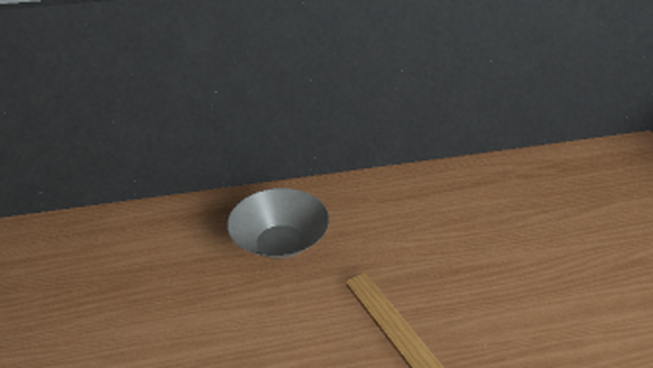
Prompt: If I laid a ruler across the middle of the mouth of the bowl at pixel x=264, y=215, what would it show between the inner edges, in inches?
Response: 5.1 inches

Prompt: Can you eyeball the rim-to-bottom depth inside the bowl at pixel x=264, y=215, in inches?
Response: 1.5 inches

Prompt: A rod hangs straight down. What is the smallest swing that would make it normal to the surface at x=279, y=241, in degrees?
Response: 0°

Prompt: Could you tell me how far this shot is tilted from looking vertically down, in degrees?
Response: 52°

